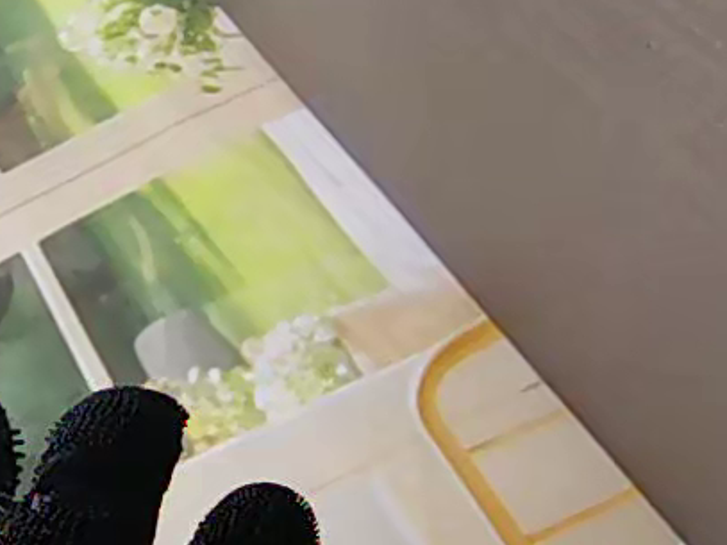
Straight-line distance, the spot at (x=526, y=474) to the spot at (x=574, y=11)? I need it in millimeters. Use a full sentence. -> Between the spot at (x=526, y=474) and the spot at (x=574, y=11), the distance is 258 millimeters.
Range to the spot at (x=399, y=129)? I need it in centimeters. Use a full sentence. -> The camera is separated from the spot at (x=399, y=129) by 55.3 centimeters.
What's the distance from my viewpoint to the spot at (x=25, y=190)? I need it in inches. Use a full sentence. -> From where the picture was taken, the spot at (x=25, y=190) is about 25.5 inches away.
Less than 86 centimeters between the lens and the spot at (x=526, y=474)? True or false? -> True
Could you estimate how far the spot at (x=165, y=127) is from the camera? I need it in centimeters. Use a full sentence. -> In camera coordinates, the spot at (x=165, y=127) has a depth of 67.3 centimeters.
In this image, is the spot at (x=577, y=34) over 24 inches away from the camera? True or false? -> False
